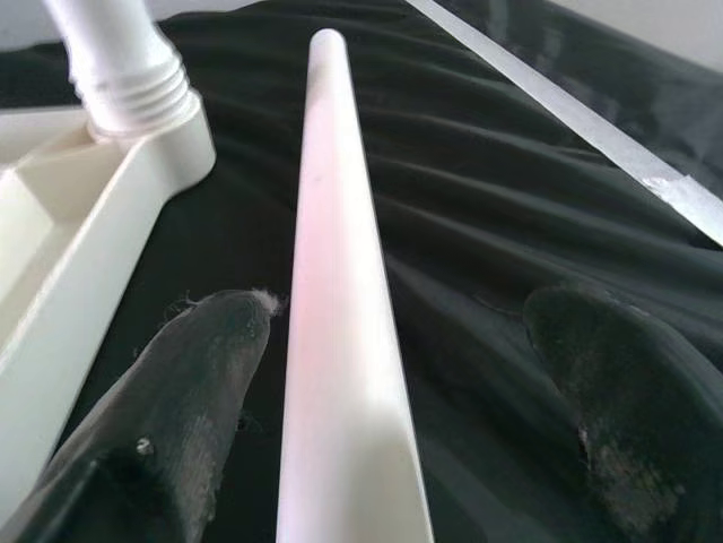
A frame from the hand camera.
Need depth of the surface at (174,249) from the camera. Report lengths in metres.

I'd estimate 0.24 metres.

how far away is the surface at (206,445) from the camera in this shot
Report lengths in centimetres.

Roughly 7 centimetres.

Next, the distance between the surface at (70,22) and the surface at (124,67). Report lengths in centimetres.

Straight line: 3 centimetres.

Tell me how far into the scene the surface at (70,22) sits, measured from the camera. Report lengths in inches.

Looks like 9 inches.

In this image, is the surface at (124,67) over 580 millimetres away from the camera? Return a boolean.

false

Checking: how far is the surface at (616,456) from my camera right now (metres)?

The depth is 0.07 metres.

